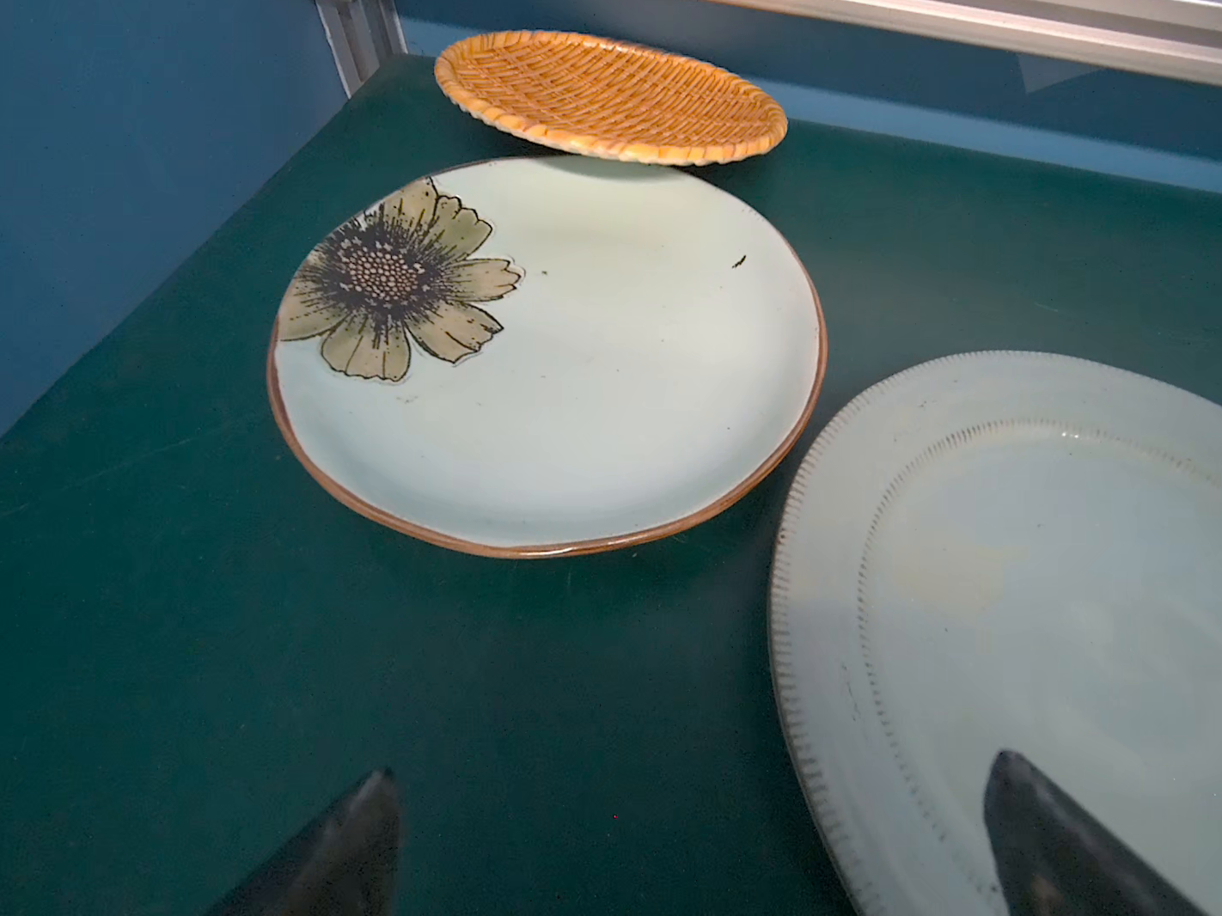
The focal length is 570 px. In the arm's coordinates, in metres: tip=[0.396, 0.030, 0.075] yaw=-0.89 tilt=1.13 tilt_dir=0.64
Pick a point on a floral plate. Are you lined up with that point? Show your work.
Floral plate: at (548, 363)
Going straight down, the gripper lands at: (658, 848)
Offset right in the image ≈ -0.047 m
Offset up in the image ≈ 0.147 m
Image right, in the arm's axes = (cos(yaw), sin(yaw)) = (cos(-0.89), sin(-0.89)) = (0.629, -0.777)
Image up, in the arm's axes = (-sin(yaw), cos(yaw)) = (0.777, 0.629)
Move = offset right · image right + offset up · image up = -0.047 · (0.629, -0.777) + 0.147 · (0.777, 0.629) = (0.085, 0.129) m
Goal = tip + move = (0.396, 0.030) + (0.085, 0.129) = (0.481, 0.159) m
Length of the move = √(0.085² + 0.129²) = 0.154 m
Lined up (within 0.02 m)? 0.154 ≥ 0.02, so no
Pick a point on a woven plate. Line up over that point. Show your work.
Woven plate: at (600, 97)
Going straight down, the gripper lands at: (658, 848)
Offset right in the image ≈ -0.042 m
Offset up in the image ≈ 0.331 m
Image right, in the arm's axes = (cos(yaw), sin(yaw)) = (cos(-0.89), sin(-0.89)) = (0.629, -0.777)
Image up, in the arm's axes = (-sin(yaw), cos(yaw)) = (0.777, 0.629)
Move = offset right · image right + offset up · image up = -0.042 · (0.629, -0.777) + 0.331 · (0.777, 0.629) = (0.231, 0.241) m
Goal = tip + move = (0.396, 0.030) + (0.231, 0.241) = (0.627, 0.271) m
Length of the move = √(0.231² + 0.241²) = 0.334 m
Lined up to begin with (within 0.02 m)? 0.334 ≥ 0.02, so no
